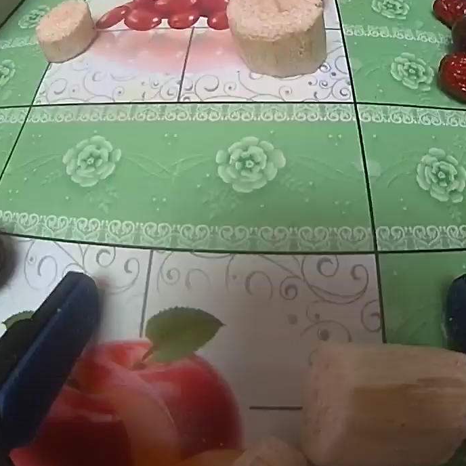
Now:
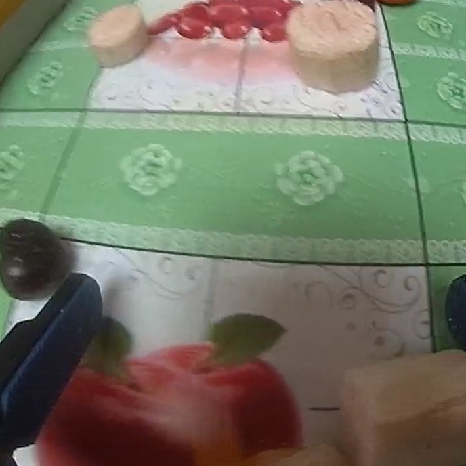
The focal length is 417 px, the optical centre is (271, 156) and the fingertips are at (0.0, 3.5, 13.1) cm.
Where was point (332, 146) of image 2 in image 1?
[277, 131]
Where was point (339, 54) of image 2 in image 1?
[280, 35]
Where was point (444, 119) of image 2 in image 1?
[397, 100]
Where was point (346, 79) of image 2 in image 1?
[291, 62]
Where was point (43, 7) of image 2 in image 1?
out of view
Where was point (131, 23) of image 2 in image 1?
[77, 17]
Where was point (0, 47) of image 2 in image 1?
out of view
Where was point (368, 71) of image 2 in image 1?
[313, 53]
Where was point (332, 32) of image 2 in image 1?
[274, 14]
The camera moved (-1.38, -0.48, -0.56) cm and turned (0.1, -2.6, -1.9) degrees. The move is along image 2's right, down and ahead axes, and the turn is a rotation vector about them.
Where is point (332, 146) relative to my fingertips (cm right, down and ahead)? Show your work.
Match in image 1: (277, 131)
Lens distortion: small
Without the rotation = (277, 131) rotated by (-0.1, 2.6, 1.9) degrees = (297, 132)
Disparity in x = 297 − 332 = -35 px
Pixels from centre = 297 − 271 = 26 px
Depth = (focal length × move right − pixels from centre × move ahead) ÷ disparity = (417 × (-1.38) − 26 × (-0.56)) ÷ (-35) = (-575.46 − (-14.56)) ÷ (-35) = -560.9 ÷ (-35) = 16.0 cm
Right of the camera = (x − centre x) × depth ÷ focal length = (332 − 271) × 16.0 ÷ 417 = 2.3 cm
Down from the camera = (y − centre y) × depth ÷ focal length = (146 − 156) × 16.0 ÷ 417 = -0.4 cm
Offset = (right, down, depth) − fingertips = (2.3, -0.4, 16.0) − (0.0, 3.5, 13.1) = (2.3, -3.9, 2.9) cm
Between the fingers? no
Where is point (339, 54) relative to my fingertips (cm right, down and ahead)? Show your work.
Match in image 1: (280, 35)
Lens distortion: small
Without the rotation = (280, 35) rotated by (-0.1, 2.6, 1.9) degrees = (303, 36)
Disparity in x = 303 − 339 = -36 px
Pixels from centre = 303 − 271 = 32 px
Depth = (focal length × move right − pixels from centre × move ahead) ÷ disparity = (417 × (-1.38) − 32 × (-0.56)) ÷ (-36) = (-575.46 − (-17.92)) ÷ (-36) = -557.54 ÷ (-36) = 15.5 cm
Right of the camera = (x − centre x) × depth ÷ focal length = (339 − 271) × 15.5 ÷ 417 = 2.5 cm
Down from the camera = (y − centre y) × depth ÷ focal length = (54 − 156) × 15.5 ÷ 417 = -3.8 cm
Offset = (right, down, depth) − fingertips = (2.5, -3.8, 15.5) − (0.0, 3.5, 13.1) = (2.5, -7.3, 2.4) cm
Between the fingers? no
